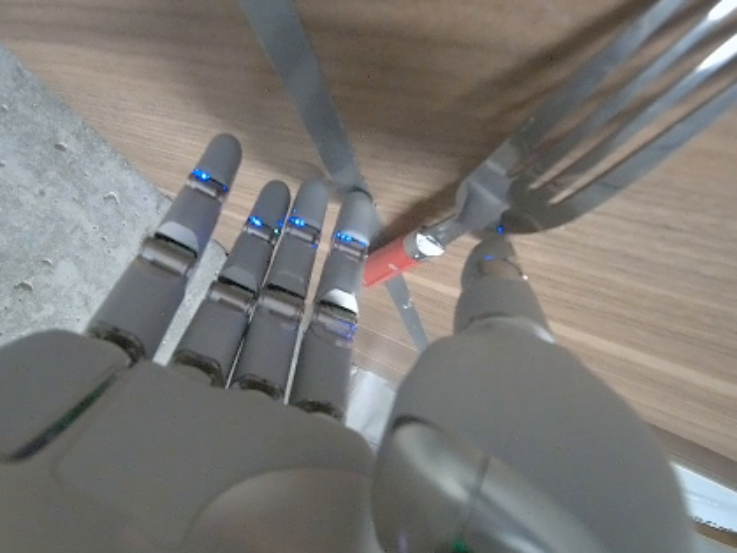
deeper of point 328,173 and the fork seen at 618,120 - point 328,173
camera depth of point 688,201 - 10.6 cm
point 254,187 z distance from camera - 22.4 cm
